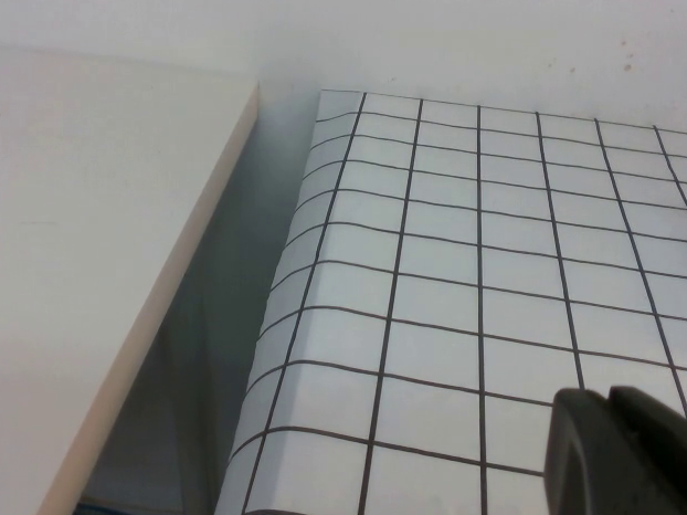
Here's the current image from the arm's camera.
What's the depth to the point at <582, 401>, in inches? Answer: ~4.1 inches
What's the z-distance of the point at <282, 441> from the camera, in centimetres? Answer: ~32.5 centimetres
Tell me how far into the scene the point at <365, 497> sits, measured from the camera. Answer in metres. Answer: ~0.303 metres
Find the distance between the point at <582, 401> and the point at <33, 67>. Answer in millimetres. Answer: ~606 millimetres
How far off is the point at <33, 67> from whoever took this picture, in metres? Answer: ~0.590 metres
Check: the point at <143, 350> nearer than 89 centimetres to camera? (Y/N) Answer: Y
